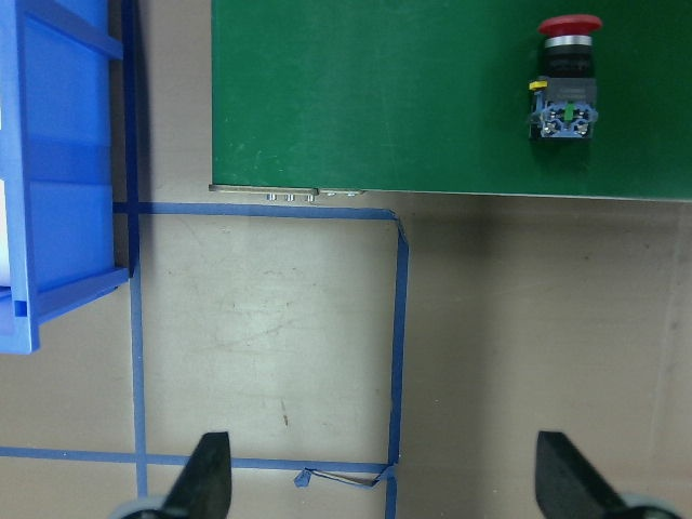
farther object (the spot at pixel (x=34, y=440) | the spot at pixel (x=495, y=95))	the spot at pixel (x=34, y=440)
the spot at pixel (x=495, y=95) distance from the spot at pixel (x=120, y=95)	31 centimetres
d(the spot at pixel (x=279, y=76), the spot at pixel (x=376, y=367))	26 centimetres
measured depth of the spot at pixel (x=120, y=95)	43 centimetres
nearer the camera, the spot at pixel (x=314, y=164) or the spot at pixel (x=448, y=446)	the spot at pixel (x=314, y=164)
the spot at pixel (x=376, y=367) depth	46 centimetres
